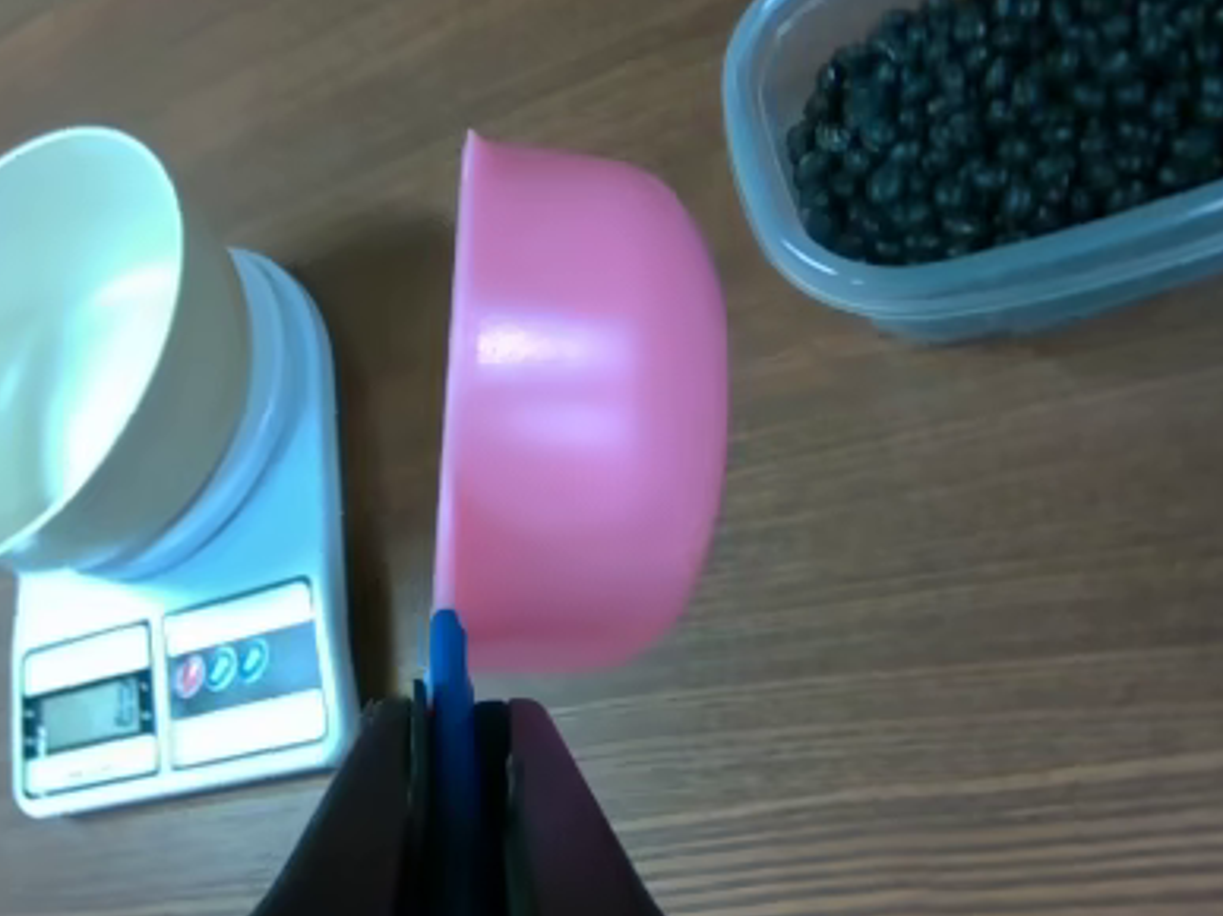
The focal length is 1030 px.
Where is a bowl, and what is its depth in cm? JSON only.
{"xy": [48, 364], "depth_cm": 42.6}
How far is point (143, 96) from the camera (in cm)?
54.8
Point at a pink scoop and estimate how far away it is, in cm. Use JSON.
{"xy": [583, 465], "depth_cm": 10.2}
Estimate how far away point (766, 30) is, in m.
0.288
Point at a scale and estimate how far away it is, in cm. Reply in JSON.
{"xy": [181, 671], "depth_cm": 36.7}
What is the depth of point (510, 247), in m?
0.108
